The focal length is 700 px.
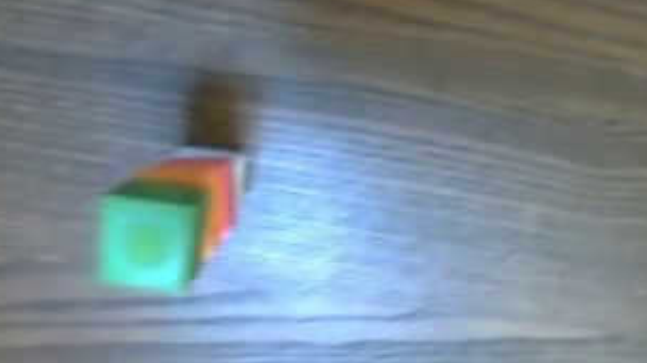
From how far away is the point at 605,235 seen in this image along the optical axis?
0.963 ft

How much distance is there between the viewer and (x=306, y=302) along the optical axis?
0.989 ft

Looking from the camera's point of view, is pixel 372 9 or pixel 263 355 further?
pixel 263 355

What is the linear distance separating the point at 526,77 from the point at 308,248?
0.363 ft

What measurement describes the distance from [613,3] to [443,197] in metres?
0.097

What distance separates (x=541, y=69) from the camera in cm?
28.2

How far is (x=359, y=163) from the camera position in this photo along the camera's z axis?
29.0cm

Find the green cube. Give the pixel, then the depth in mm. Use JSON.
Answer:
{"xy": [148, 238], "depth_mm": 195}

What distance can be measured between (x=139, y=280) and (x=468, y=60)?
15.7 centimetres

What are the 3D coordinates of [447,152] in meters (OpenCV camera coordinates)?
(0.050, -0.011, 0.289)

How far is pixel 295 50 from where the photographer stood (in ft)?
0.928

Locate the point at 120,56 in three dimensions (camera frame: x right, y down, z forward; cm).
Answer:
(-8.2, -5.0, 28.4)

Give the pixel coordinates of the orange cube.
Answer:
[214,206]

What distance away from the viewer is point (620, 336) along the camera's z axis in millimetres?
301

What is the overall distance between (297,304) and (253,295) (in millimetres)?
20

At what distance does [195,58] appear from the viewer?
0.932 feet

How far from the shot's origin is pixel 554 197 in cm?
29.1
